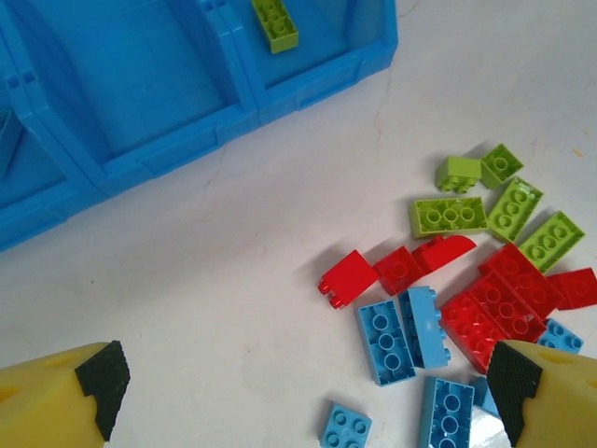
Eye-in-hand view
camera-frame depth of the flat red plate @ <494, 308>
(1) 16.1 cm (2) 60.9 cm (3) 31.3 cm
3
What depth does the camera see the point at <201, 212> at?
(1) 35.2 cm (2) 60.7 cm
1
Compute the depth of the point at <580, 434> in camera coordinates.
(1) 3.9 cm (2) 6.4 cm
2
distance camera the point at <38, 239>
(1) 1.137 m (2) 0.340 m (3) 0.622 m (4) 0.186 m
2
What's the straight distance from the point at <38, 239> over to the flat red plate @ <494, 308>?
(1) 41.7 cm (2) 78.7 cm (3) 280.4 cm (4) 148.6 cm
1
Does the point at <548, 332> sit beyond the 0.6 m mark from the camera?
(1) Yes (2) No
2
